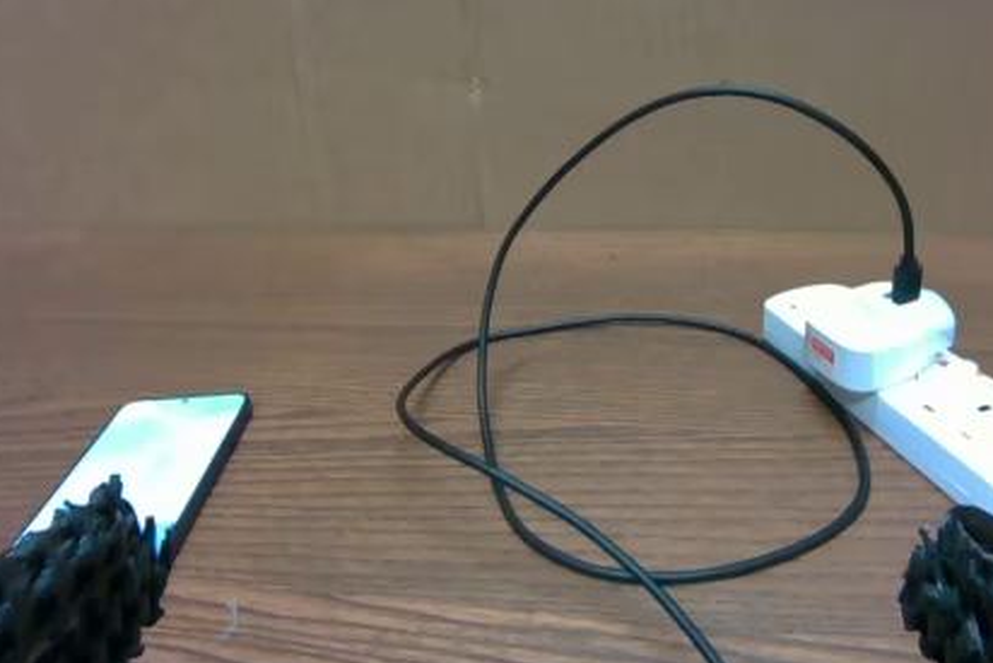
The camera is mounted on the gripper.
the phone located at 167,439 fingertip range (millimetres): 378
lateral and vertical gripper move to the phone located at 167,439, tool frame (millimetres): left 205, then down 185
